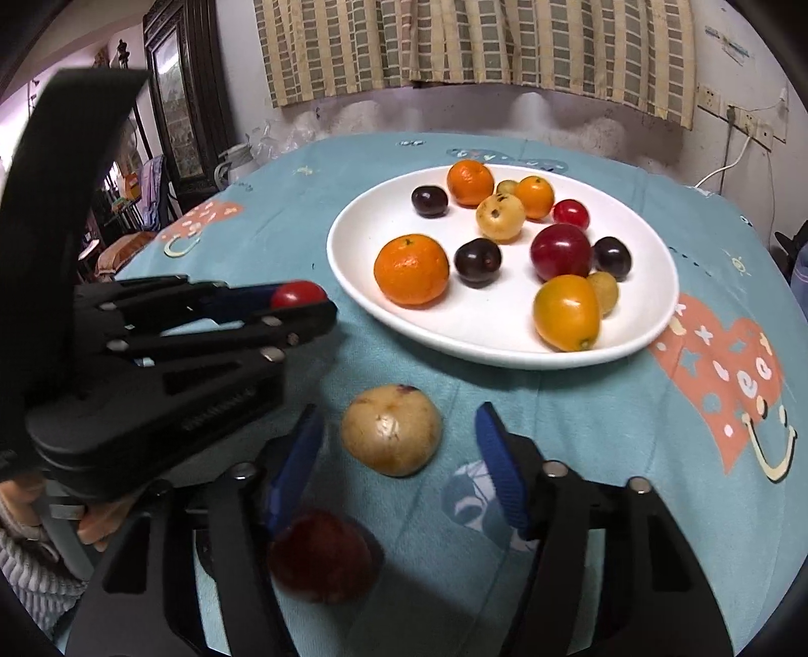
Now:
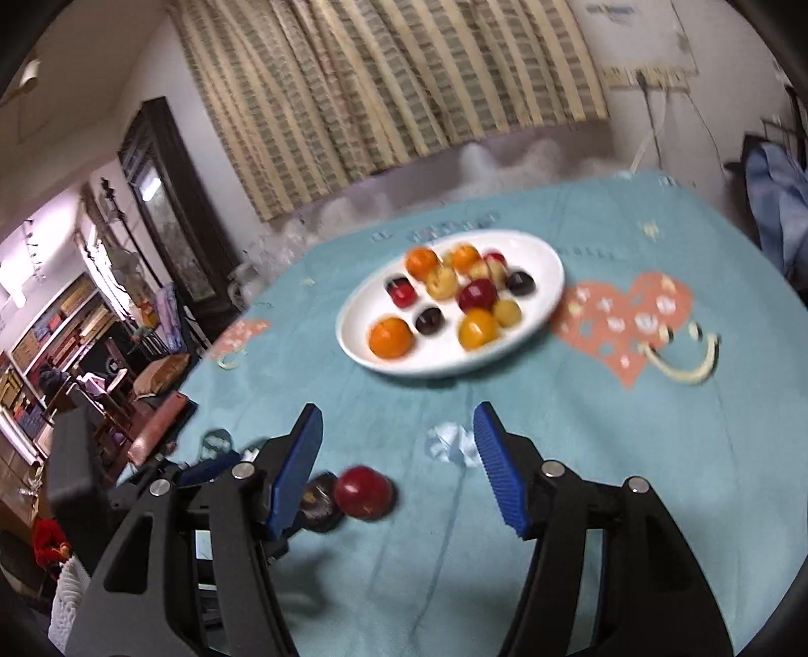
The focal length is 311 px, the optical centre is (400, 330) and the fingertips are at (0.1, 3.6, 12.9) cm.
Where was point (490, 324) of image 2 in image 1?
[591, 304]
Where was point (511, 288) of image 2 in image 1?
[601, 259]
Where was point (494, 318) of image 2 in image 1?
[595, 295]
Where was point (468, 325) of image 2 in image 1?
[558, 293]
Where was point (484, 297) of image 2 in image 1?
[573, 257]
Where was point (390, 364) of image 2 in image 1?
[403, 314]
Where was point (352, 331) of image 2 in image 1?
[350, 243]
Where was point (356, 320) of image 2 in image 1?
[360, 229]
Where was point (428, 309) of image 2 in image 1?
[484, 243]
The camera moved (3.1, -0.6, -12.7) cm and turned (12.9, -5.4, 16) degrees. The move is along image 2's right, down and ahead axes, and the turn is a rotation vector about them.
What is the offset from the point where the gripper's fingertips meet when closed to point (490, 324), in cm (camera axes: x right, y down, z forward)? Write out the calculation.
In image 1: (591, 304)
Lens distortion: too large to triangulate
Depth: about 24.8 cm
Right of the camera: about 7.4 cm
Down from the camera: about -0.5 cm
Offset = (right, down, depth) - fingertips = (7.4, -0.5, 24.8) - (0.1, 3.6, 12.9) = (7.3, -4.1, 11.9) cm
Is that point where the fingertips would close? no
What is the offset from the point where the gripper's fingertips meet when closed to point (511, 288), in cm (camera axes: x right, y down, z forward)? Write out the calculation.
In image 1: (601, 259)
Lens distortion: too large to triangulate
Depth: about 30.2 cm
Right of the camera: about 11.4 cm
Down from the camera: about -4.3 cm
Offset = (right, down, depth) - fingertips = (11.4, -4.3, 30.2) - (0.1, 3.6, 12.9) = (11.3, -7.9, 17.3) cm
Is that point where the fingertips would close? no
